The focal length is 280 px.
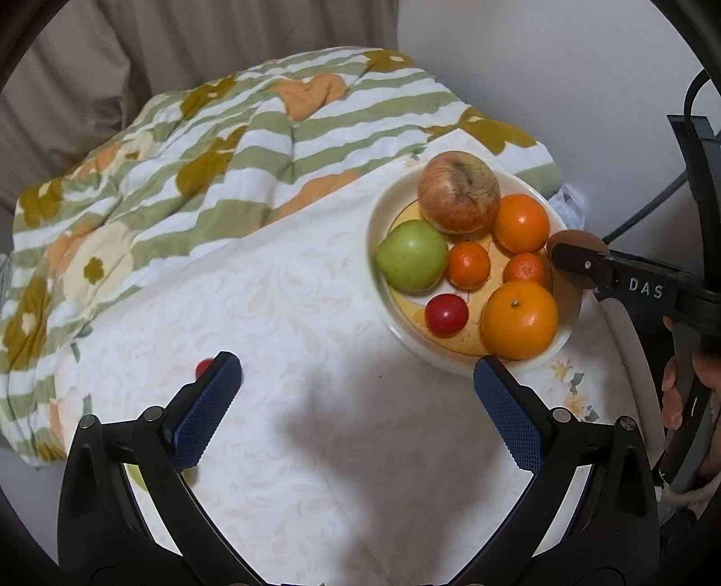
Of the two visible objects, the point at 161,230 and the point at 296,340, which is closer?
the point at 296,340

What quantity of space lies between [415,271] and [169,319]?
228mm

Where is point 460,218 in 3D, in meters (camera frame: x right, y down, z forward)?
(0.076, -0.043, 0.195)

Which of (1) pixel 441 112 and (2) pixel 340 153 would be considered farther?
(1) pixel 441 112

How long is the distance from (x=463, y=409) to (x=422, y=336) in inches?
2.69

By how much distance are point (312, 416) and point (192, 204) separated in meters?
0.53

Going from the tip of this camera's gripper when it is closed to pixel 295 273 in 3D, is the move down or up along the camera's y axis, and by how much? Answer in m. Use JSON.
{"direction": "up", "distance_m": 0.037}

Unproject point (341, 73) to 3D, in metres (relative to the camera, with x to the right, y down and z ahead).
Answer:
(-0.052, -0.610, 0.671)

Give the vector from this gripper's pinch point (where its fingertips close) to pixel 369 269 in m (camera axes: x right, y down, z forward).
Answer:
(0.008, -0.039, 0.067)

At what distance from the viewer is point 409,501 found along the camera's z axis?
155 millimetres

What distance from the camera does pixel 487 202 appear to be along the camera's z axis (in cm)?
19.1

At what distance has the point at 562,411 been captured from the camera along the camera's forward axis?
6.2 centimetres

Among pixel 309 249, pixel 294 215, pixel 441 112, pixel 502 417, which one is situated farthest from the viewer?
pixel 441 112

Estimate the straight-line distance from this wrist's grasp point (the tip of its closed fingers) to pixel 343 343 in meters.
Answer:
0.08

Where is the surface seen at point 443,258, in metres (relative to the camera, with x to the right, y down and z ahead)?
(0.058, -0.012, 0.185)

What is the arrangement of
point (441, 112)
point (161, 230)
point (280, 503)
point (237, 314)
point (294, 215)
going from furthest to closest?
point (441, 112), point (161, 230), point (294, 215), point (237, 314), point (280, 503)

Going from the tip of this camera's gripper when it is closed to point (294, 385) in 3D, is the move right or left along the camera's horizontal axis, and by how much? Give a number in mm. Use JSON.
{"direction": "left", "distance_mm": 49}

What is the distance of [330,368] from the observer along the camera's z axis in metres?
0.20

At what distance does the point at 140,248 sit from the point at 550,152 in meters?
1.08

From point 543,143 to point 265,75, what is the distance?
2.990ft

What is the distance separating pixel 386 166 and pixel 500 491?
0.34 metres

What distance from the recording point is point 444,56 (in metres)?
0.75

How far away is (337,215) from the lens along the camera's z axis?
10.33 inches

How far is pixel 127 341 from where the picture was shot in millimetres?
210

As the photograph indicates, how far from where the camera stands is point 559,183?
432 millimetres

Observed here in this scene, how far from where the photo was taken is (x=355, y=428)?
0.18 meters

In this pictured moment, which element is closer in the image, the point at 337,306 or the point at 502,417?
the point at 502,417
